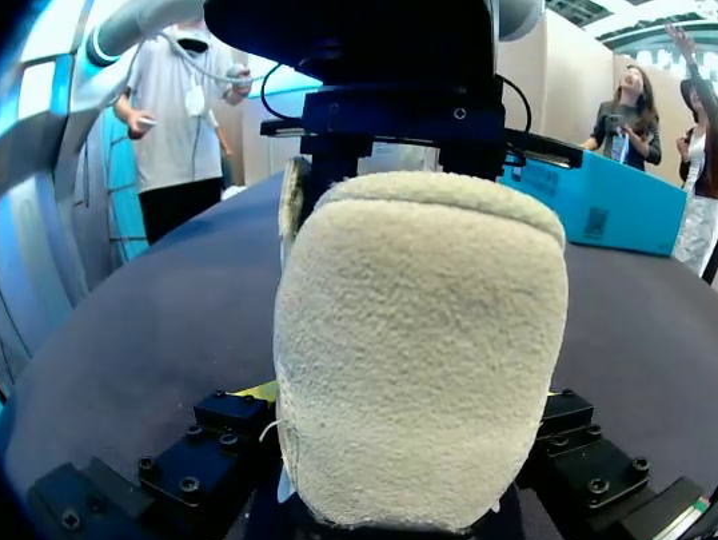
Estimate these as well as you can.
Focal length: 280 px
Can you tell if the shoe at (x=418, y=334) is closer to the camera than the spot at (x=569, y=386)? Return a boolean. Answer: True
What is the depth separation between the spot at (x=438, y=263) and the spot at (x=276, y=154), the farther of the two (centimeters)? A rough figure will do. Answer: Approx. 178 centimeters
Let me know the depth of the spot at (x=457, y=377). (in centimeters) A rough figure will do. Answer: Approx. 5 centimeters
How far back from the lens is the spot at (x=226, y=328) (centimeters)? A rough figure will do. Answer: Approx. 19 centimeters
